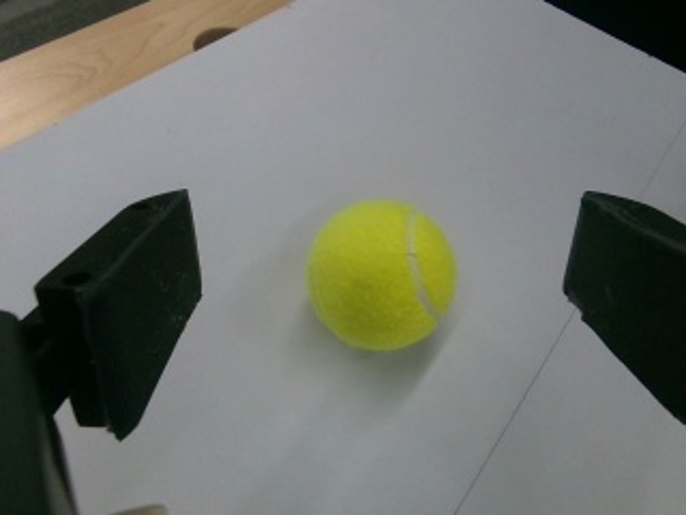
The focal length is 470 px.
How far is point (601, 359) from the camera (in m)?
0.239
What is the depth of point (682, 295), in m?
0.073
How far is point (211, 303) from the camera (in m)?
0.227
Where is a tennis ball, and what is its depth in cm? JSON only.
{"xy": [382, 277], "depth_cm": 18.0}
